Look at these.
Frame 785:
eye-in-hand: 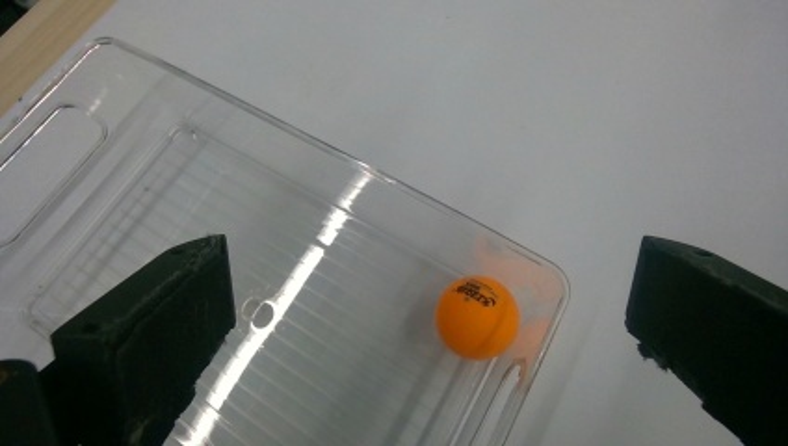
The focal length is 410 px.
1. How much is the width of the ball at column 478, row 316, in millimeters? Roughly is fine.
39 millimetres
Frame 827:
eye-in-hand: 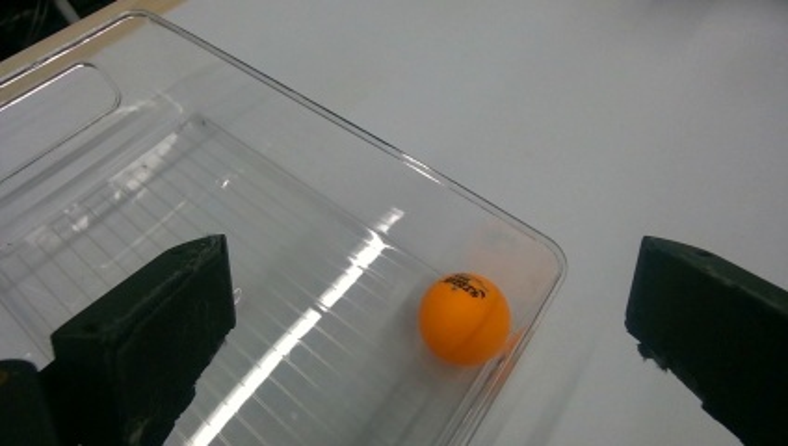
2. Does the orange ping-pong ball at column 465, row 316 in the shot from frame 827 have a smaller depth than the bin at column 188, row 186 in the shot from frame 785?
yes
